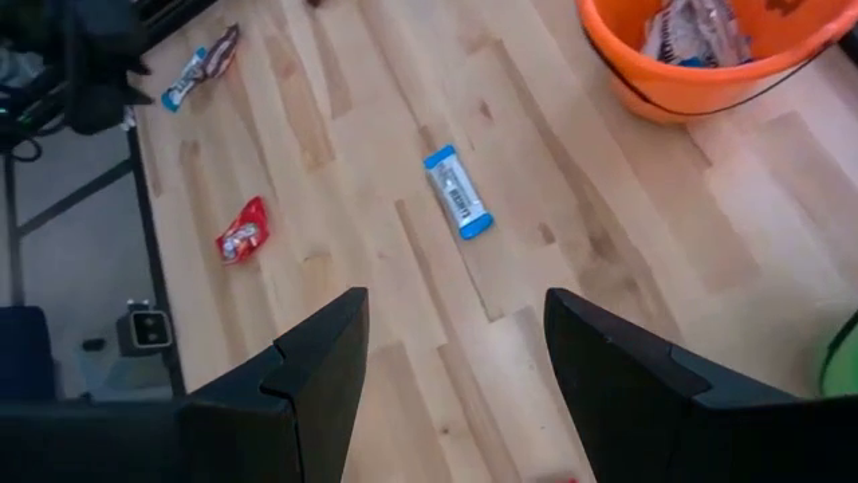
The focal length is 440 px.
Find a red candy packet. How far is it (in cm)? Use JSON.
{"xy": [243, 239], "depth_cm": 50.6}
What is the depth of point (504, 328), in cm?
40.8
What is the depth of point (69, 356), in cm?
157.3
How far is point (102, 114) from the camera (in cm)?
47.9
